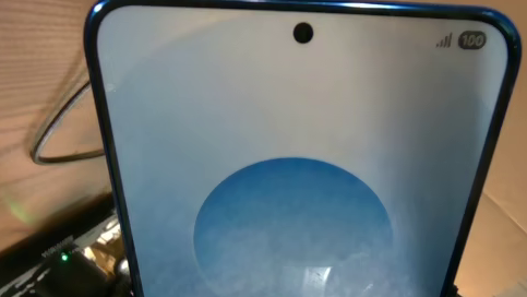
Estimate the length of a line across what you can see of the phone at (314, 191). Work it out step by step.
Real size ≈ 8.1 cm
Edges: (112, 184), (478, 197)
Size in the image = √((478 − 112)² + (197 − 184)²) = 366 px
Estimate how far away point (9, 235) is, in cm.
34.6
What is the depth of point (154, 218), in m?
0.08
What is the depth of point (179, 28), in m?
0.07
